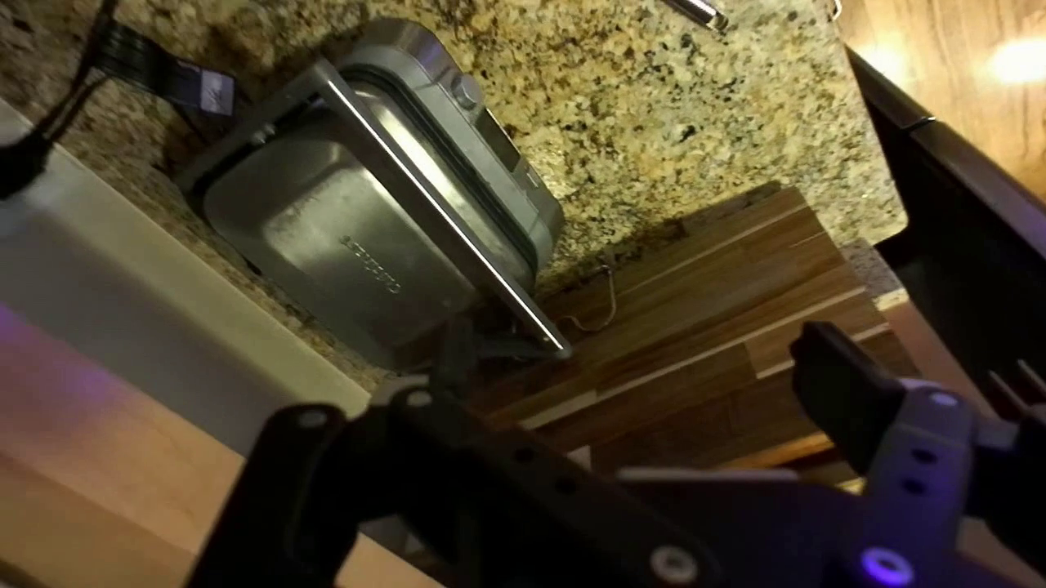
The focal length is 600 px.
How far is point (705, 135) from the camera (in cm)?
65.5
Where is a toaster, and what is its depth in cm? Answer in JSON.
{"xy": [372, 190], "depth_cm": 53.2}
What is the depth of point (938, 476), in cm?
8.8
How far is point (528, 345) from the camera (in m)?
0.61
